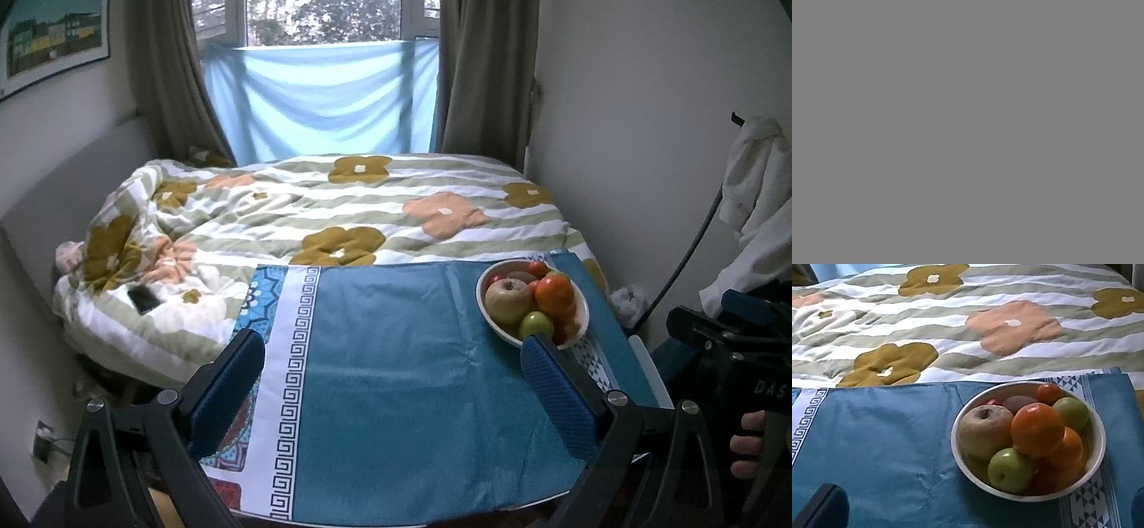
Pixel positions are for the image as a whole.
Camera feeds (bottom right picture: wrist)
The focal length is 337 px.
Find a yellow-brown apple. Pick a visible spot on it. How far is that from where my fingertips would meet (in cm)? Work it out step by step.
Where the fingertips would meet: pixel (990, 484), depth ≈ 12.9 cm
Yellow-brown apple: pixel (984, 430), depth ≈ 39.7 cm
Forward = object depth - fingertip depth = 39.7 - 12.9 = 26.8 cm
Right of the fingertips ≈ -0.5 cm
Down from the fingertips ≈ 0.9 cm
Straight-line distance = √(forward² + right² + down²) = √(26.8² + (-0.5)² + 0.9²) = 26.8 cm
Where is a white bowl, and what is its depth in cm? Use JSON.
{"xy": [1092, 465], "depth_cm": 39.3}
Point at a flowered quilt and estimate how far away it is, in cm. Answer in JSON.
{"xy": [932, 324], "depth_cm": 104.6}
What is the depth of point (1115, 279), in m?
1.248
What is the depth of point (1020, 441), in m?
0.368
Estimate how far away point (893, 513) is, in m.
0.387
